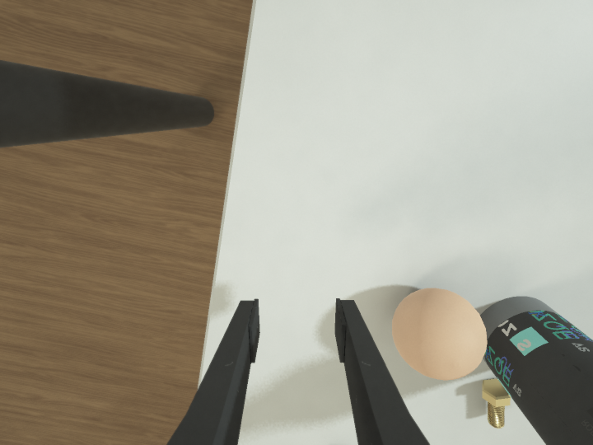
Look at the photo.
What distance is the surface at (433, 14) from the camera at?
a) 3.3 cm
b) 14.6 cm
c) 7.0 cm
d) 1.6 cm
Answer:
b
Now find how far the ball seen at (439, 334) is from the surface at (198, 130).
a) 24.1 cm
b) 49.5 cm
c) 207.9 cm
d) 101.4 cm
Answer:
d
At what distance from the camera does the ball seen at (439, 334) appear?
a) 22.4 cm
b) 33.0 cm
c) 15.2 cm
Answer:
c
What depth does the camera see the bolt seen at (495, 401) at?
a) 20.0 cm
b) 36.8 cm
Answer:
a
